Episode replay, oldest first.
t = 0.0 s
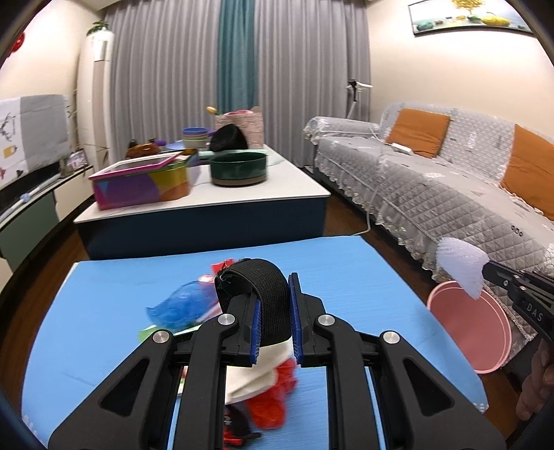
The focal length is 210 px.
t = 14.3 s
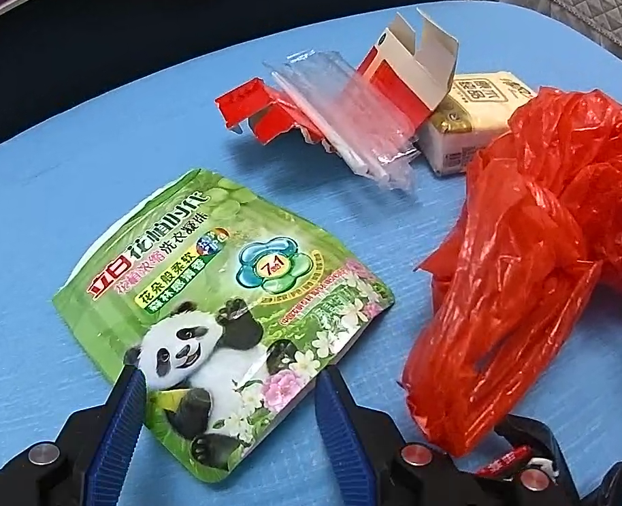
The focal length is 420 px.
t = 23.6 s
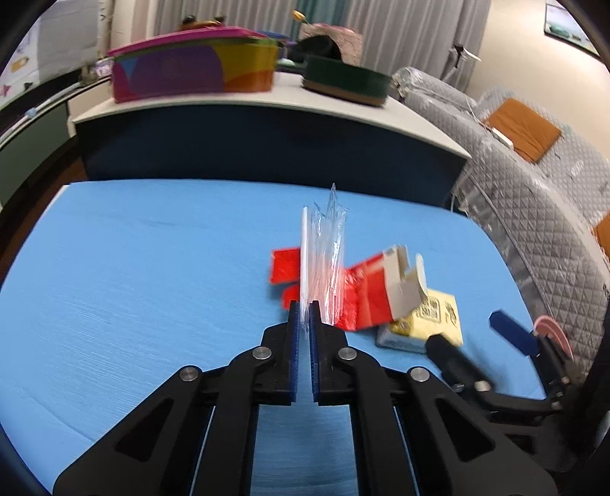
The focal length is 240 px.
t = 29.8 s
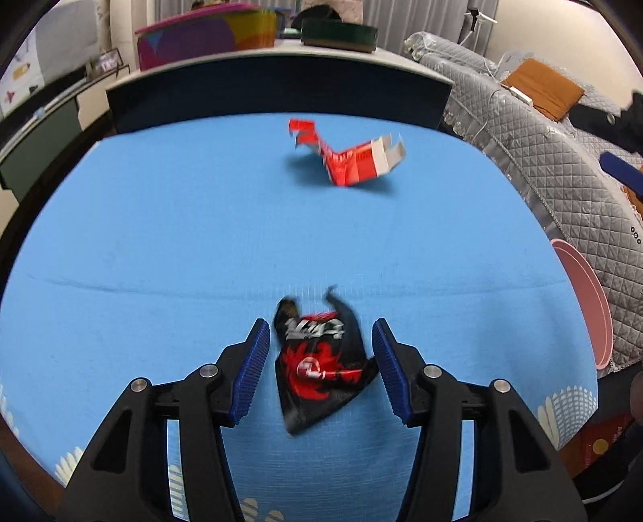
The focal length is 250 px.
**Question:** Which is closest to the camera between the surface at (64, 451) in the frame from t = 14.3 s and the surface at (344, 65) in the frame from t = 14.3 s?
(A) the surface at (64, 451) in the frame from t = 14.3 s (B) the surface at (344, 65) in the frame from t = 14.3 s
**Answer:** (A)

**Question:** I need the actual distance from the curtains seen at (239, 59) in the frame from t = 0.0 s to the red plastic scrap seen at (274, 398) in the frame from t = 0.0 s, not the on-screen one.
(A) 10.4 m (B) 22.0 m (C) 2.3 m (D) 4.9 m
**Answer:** (C)

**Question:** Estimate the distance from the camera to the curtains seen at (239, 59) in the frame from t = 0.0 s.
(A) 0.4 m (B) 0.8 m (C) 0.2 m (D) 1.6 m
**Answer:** (D)

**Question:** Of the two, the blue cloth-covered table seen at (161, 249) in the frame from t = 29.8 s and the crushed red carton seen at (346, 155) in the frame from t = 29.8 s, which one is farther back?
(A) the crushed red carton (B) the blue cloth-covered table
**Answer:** (A)

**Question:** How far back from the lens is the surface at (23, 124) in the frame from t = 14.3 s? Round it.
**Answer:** 0.3 m

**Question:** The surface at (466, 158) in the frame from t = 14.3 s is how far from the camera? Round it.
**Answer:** 0.2 m

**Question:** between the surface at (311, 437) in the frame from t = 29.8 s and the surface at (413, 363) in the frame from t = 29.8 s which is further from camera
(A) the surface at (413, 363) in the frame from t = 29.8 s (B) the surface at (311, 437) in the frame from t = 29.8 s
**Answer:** (B)

